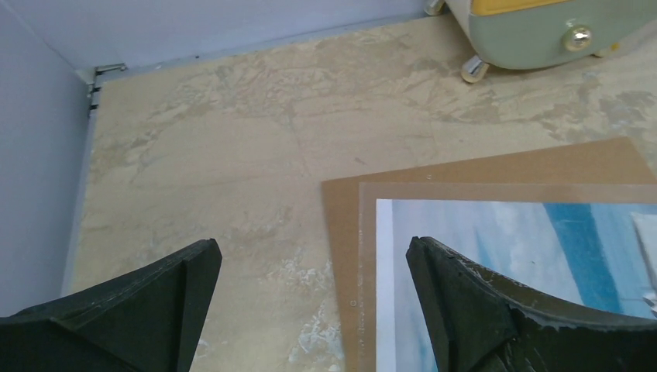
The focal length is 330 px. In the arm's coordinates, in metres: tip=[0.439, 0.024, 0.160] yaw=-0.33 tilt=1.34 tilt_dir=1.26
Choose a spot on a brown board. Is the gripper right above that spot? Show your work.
Brown board: at (603, 162)
Where the gripper would land: (338, 302)
Gap right in the image ~ 0.251 m
Gap up in the image ~ 0.123 m
Image right, in the arm's axes = (cos(yaw), sin(yaw)) = (cos(-0.33), sin(-0.33)) = (0.946, -0.324)
Image up, in the arm's axes = (-sin(yaw), cos(yaw)) = (0.324, 0.946)
Move = gap right * image right + gap up * image up = 0.251 * (0.946, -0.324) + 0.123 * (0.324, 0.946) = (0.277, 0.035) m
New position = tip + move = (0.439, 0.024) + (0.277, 0.035) = (0.716, 0.059) m
Distance to move = sqrt(0.277**2 + 0.035**2) = 0.279 m
Lined up (within 0.02 m)? 0.279 >= 0.02, so no
